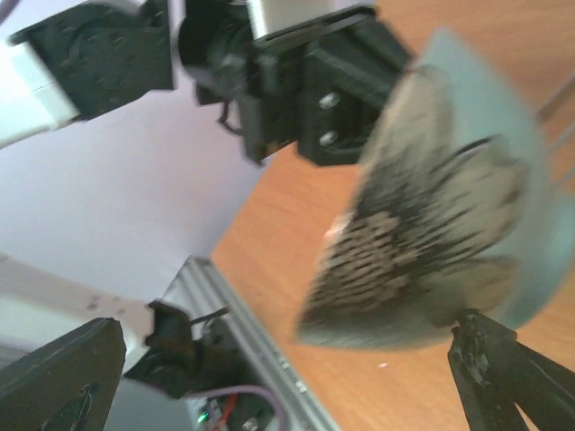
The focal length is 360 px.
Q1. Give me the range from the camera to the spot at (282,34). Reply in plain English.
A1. Looks like 17.2 cm.

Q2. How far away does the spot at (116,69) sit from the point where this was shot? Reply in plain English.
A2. Roughly 21.2 cm.

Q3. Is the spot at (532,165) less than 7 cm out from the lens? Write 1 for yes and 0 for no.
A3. 0

